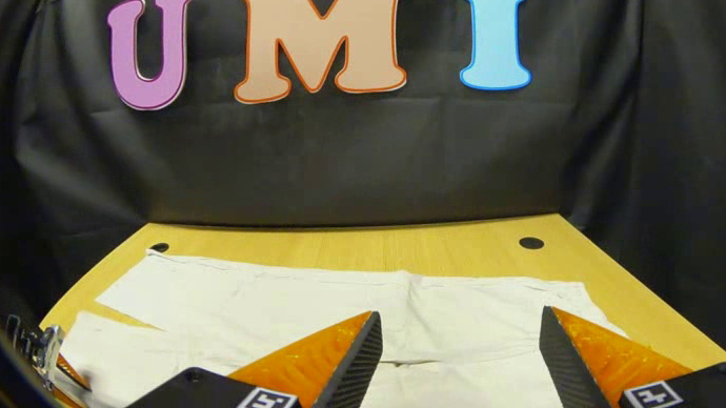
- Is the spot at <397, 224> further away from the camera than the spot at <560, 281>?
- Yes.
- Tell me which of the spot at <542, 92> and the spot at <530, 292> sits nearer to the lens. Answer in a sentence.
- Of the spot at <542, 92> and the spot at <530, 292>, the one in front from the camera's view is the spot at <530, 292>.
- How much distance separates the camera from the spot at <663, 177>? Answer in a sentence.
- Along the camera's viewing axis, the spot at <663, 177> is 23.7 in out.
